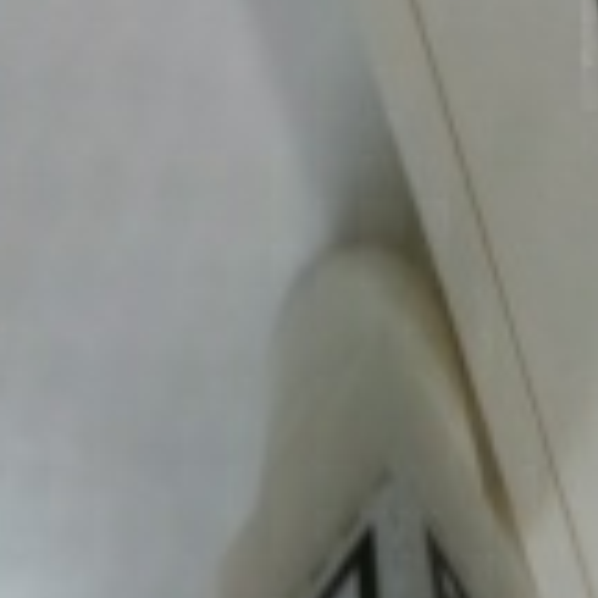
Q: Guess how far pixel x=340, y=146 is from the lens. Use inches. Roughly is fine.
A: around 5 inches
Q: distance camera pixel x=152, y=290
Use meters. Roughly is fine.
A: around 0.15 meters
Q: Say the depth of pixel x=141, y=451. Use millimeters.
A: around 151 millimeters
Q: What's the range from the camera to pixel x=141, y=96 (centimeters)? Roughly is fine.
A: around 14 centimeters
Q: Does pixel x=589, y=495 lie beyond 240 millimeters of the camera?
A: no
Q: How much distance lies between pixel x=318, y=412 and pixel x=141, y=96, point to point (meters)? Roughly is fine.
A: around 0.04 meters
